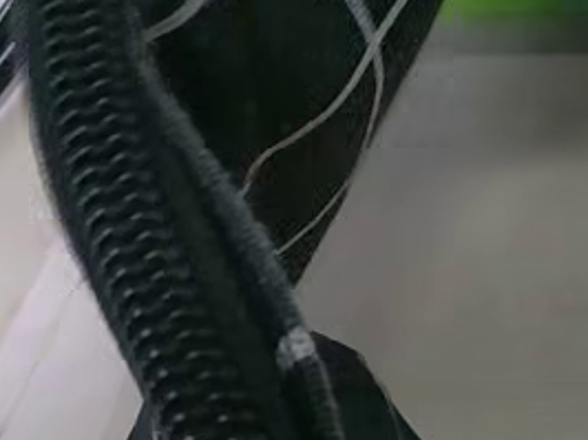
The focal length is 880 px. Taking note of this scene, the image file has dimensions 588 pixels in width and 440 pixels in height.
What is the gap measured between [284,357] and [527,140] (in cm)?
12.6

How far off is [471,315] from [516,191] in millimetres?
28

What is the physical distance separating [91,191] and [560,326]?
0.342ft

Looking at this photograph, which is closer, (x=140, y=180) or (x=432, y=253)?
(x=140, y=180)

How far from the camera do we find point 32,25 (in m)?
0.07

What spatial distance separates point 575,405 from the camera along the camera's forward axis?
0.443ft

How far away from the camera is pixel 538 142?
17.7 cm

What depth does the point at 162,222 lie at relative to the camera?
0.197 feet

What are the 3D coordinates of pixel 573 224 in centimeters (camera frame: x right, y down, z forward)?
(4.8, 0.1, 15.9)

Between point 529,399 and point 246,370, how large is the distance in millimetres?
91

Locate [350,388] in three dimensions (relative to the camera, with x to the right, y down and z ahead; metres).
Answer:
(0.005, 0.015, 0.079)

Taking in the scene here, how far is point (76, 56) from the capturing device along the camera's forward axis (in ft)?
0.21

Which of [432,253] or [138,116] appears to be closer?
[138,116]

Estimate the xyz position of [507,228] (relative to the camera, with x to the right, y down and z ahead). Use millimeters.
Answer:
(38, 2, 166)

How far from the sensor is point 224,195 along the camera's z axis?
0.07 m

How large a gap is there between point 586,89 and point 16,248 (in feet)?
0.52

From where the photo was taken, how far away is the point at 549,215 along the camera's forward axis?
0.535 ft

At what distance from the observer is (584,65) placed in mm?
185

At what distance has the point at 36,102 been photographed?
0.212 ft
